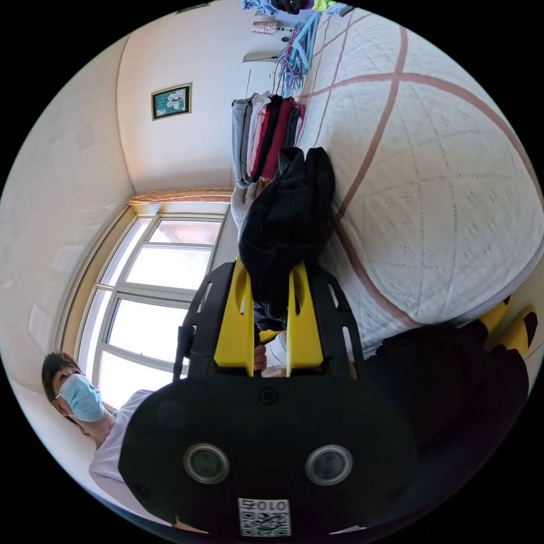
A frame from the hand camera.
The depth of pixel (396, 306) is 12.9 cm.
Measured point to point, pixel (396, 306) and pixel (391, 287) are 2.2 cm apart.
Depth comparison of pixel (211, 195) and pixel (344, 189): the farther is pixel (211, 195).
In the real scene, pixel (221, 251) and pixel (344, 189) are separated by 179.1 cm, point to point.
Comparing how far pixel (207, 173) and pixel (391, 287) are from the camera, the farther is pixel (207, 173).
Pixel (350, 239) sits 16.6 cm from the camera.
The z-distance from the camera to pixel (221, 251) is 181.0 cm.
